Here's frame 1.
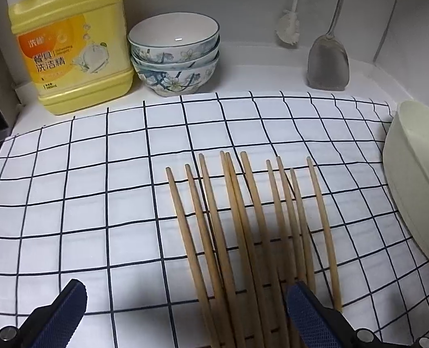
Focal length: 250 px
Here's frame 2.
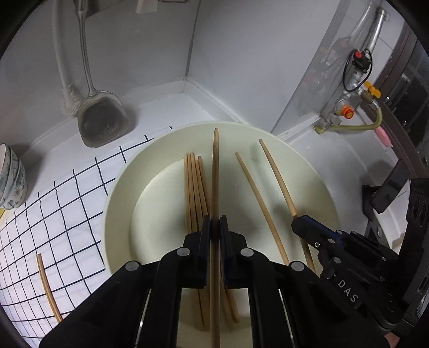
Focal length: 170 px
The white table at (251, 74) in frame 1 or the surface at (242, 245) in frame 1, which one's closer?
The surface at (242, 245) in frame 1
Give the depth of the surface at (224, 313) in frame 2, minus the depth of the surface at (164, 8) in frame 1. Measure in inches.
-6.7 in
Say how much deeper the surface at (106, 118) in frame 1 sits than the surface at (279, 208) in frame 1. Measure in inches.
1.8 in
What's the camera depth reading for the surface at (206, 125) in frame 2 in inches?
8.6 in
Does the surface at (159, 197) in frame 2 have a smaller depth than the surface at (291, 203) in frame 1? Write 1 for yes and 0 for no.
1
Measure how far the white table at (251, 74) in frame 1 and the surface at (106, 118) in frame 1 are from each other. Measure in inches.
9.9 in
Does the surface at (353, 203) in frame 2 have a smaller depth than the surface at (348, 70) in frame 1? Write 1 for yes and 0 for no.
1
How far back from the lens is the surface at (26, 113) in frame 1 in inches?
12.4 in
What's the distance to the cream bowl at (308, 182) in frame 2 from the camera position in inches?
8.9 in
